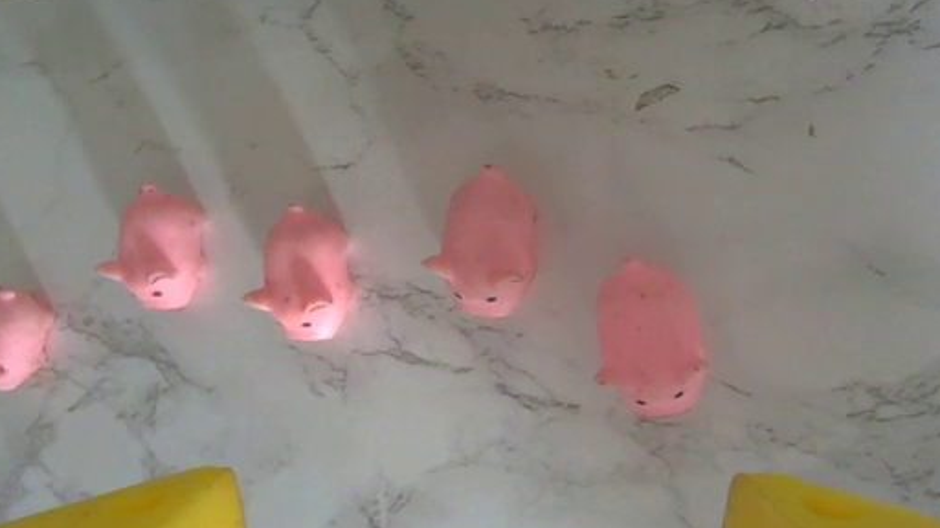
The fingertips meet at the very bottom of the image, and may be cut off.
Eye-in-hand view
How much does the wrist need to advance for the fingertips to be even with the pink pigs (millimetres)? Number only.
136

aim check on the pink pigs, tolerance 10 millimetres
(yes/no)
No

